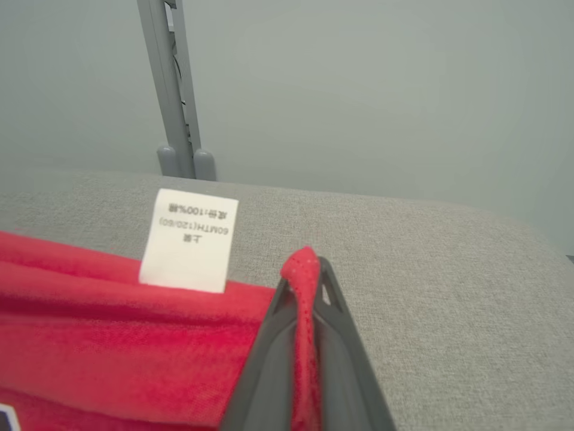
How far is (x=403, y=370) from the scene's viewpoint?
152 mm

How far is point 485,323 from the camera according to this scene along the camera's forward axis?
182 millimetres

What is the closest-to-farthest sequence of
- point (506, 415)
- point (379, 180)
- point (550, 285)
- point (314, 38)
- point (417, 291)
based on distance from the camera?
point (506, 415), point (417, 291), point (550, 285), point (314, 38), point (379, 180)

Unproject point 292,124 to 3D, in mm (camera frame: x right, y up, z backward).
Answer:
(10, 164, -547)

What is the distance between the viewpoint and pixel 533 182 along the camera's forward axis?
1.812ft

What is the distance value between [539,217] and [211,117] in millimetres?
702

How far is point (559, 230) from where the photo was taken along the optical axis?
61.1 centimetres

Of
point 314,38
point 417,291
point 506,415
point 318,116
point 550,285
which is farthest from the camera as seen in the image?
point 318,116

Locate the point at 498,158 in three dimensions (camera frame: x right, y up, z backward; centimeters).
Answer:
(39.7, 10.8, -53.6)

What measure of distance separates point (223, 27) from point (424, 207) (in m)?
0.401

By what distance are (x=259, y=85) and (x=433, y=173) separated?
36.3 cm

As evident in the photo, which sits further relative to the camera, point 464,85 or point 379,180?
point 379,180

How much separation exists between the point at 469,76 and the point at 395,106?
0.388 ft

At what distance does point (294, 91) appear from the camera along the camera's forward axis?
1.681 ft

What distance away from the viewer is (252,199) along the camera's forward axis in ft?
0.925

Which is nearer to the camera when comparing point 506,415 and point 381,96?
point 506,415

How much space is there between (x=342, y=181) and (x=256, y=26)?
0.991 ft

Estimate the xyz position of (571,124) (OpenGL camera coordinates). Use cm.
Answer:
(49.2, 15.8, -48.1)

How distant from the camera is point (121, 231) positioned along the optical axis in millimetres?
224

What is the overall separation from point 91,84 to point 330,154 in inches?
17.22

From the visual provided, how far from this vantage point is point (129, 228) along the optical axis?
0.228 meters

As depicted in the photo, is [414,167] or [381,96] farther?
[414,167]

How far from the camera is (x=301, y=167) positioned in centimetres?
59.8
